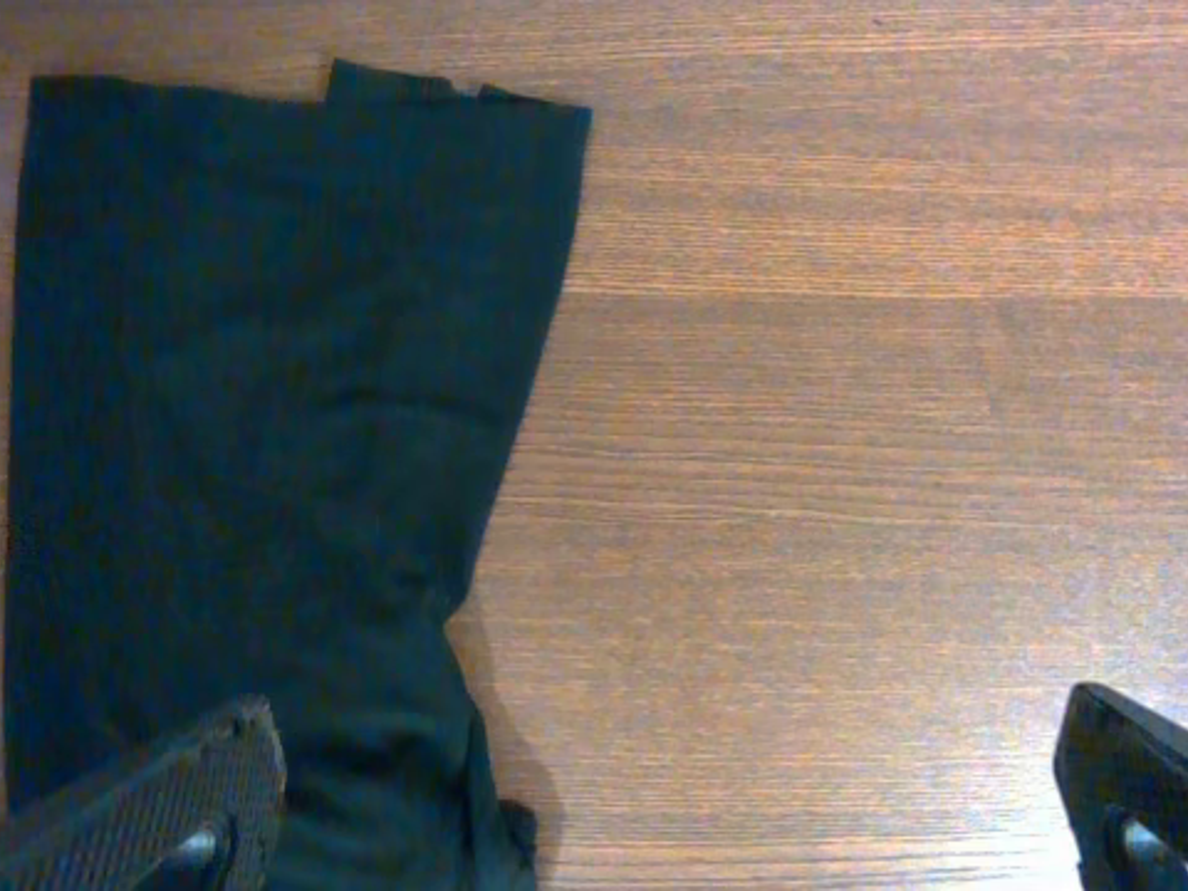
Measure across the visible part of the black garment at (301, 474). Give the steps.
Actual size ≈ 22.5 cm
Opposite edges: (11, 453), (495, 488)
Size in pixels = √((495 - 11)² + (488 - 453)²) = 485 px
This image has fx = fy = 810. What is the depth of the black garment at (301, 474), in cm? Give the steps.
Depth = focal length × actual size / size in pixels = 810 × 22.5 / 485 = 37.6 cm
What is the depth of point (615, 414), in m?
0.369
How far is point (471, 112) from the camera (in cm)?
37.5
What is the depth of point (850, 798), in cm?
35.3
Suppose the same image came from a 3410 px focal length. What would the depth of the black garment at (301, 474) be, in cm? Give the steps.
Depth = focal length × actual size / size in pixels = 3410 × 22.5 / 485 = 158.2 cm
